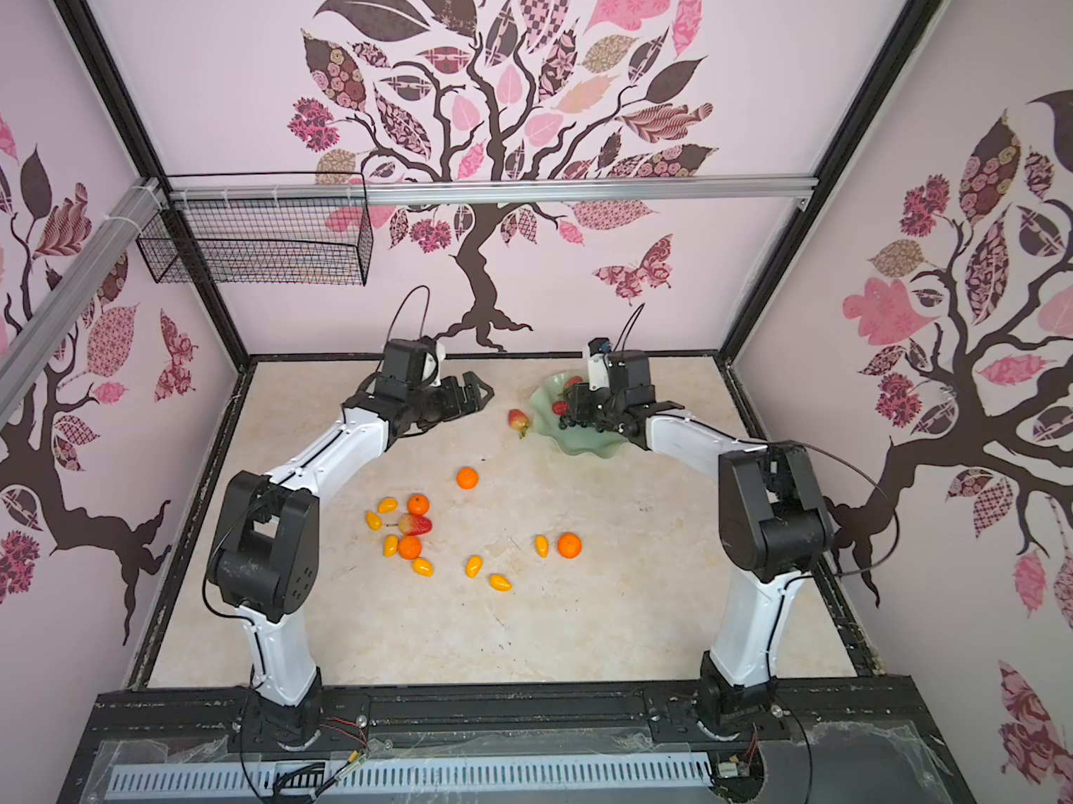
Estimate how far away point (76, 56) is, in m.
0.743
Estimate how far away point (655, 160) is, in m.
0.925
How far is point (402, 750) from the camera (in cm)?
73.4
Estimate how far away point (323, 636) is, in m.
0.845
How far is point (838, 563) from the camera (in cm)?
94.1
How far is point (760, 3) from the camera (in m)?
1.076
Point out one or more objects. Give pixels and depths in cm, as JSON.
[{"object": "orange front right", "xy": [568, 544], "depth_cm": 91.3}, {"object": "black wire basket", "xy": [253, 229], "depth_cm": 95.8}, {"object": "orange at centre back", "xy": [467, 478], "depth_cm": 99.4}, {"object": "black base frame", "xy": [823, 740], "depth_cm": 74.0}, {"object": "orange bottom of cluster", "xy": [410, 547], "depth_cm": 90.6}]
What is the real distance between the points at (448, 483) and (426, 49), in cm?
73.5
